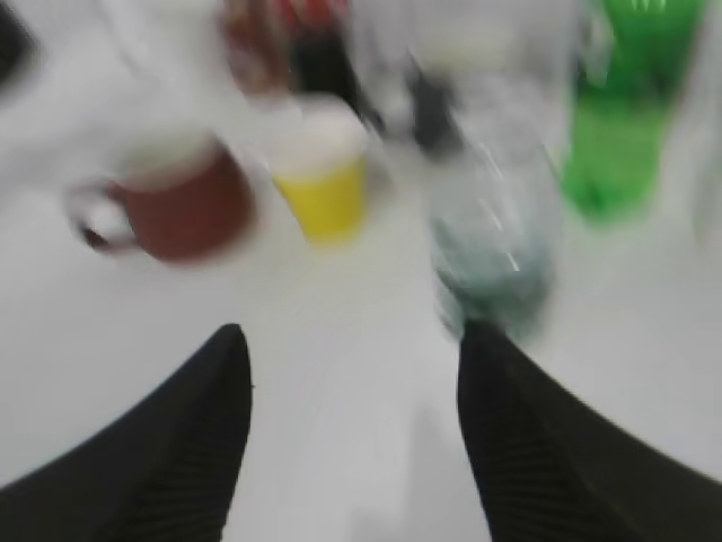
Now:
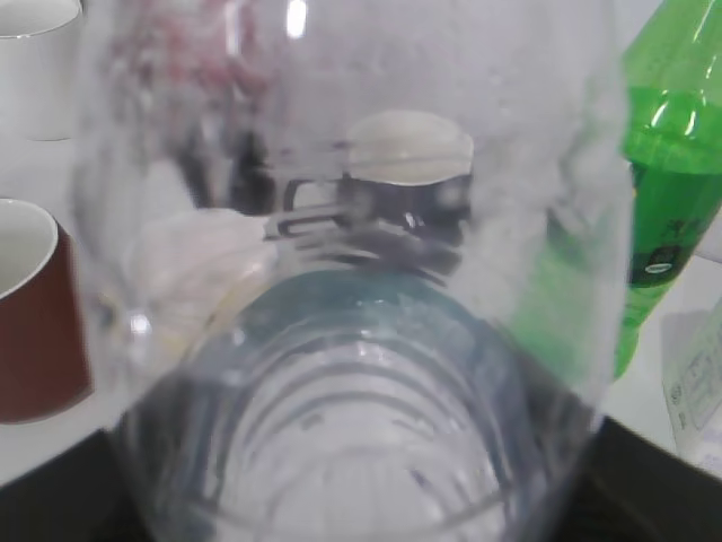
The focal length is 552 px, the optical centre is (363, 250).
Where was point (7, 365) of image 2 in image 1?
[164, 216]
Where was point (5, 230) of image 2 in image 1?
[149, 137]
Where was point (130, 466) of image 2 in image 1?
on the gripper
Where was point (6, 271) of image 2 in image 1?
[153, 167]
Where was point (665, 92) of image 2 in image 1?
out of view
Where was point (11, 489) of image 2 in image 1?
on the gripper
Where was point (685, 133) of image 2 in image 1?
out of view
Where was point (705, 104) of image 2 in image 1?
out of view
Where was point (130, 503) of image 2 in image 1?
on the gripper
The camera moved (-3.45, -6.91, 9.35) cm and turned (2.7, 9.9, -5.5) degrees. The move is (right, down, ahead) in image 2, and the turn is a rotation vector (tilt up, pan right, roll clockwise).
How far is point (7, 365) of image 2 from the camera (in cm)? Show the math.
Same point in image 1: (164, 216)
Lens distortion: small
With the camera's turn undone = (164, 216) rotated by (-2.7, -9.9, 5.5) degrees = (52, 215)
Shift in y = 215 - 365 = -150 px
Pixels from centre = 215 - 250 = -35 px
Depth = (focal length × move down - pixels from centre × move ahead) / shift = (552 × (-6.91) - (-35) × 9.35) / (-150) = (-3814.32 - (-327.25)) / (-150) = -3487.07 / (-150) = 23.2 cm
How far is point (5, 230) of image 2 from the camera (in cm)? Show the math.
Same point in image 1: (149, 137)
Lens distortion: small
With the camera's turn undone = (149, 137) rotated by (-2.7, -9.9, 5.5) degrees = (45, 129)
Shift in y = 129 - 230 = -101 px
Pixels from centre = 129 - 250 = -121 px
Depth = (focal length × move down - pixels from centre × move ahead) / shift = (552 × (-6.91) - (-121) × 9.35) / (-101) = (-3814.32 - (-1131.35)) / (-101) = -2682.97 / (-101) = 26.6 cm
